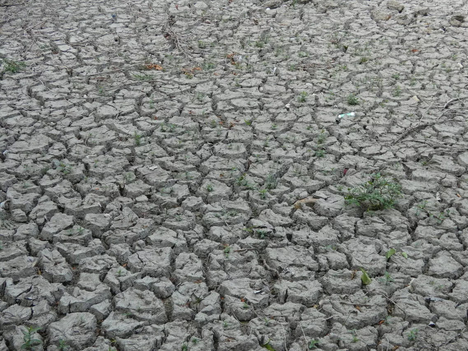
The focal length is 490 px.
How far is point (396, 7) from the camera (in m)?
6.047
